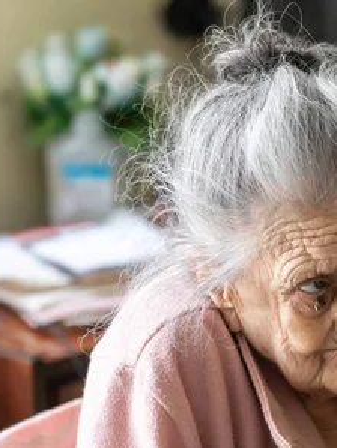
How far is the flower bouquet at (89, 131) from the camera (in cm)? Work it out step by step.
Opposite edges: (90, 25), (90, 219)
Physical size ≈ 36.1 cm
Apparent size = 219 - 25 = 194 px
Focal length ≈ 1330 px
Distance from the camera = focal length × physical size / apparent size = 1330 × 36.1 / 194 = 247.5 cm
